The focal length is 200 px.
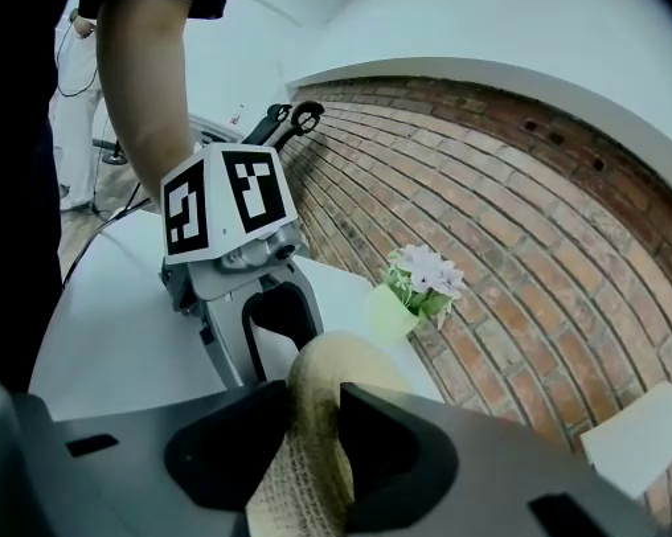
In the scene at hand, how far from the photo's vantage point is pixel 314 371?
10.7cm

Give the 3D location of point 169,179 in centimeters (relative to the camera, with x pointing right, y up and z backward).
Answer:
(-10.9, 6.4, -10.3)

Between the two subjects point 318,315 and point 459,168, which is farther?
point 459,168

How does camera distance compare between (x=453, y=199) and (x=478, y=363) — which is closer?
(x=478, y=363)

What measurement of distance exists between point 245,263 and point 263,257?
0.02 m

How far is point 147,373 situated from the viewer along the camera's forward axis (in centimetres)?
11.9

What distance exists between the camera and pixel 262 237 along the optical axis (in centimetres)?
14.3

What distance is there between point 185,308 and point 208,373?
79 mm

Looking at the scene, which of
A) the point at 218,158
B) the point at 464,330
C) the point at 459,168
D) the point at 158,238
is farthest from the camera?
the point at 459,168

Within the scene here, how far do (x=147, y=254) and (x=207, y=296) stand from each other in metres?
0.20

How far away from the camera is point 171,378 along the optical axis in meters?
0.13

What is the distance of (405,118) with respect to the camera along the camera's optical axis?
668 mm

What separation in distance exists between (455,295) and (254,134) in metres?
1.91

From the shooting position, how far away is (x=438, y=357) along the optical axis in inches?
16.97

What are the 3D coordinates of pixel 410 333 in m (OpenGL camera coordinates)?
(0.199, -0.168, -0.497)

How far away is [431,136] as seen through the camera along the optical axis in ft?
1.89

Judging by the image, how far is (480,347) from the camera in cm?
37.3

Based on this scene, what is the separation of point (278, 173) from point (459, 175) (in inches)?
21.74

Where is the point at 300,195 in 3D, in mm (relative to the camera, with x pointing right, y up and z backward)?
(-190, 416, -1086)

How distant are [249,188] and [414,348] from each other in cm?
51.1

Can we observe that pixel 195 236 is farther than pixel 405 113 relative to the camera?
No

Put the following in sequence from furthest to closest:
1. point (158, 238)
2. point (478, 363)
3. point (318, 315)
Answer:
point (478, 363)
point (158, 238)
point (318, 315)

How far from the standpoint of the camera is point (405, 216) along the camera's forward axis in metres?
0.60
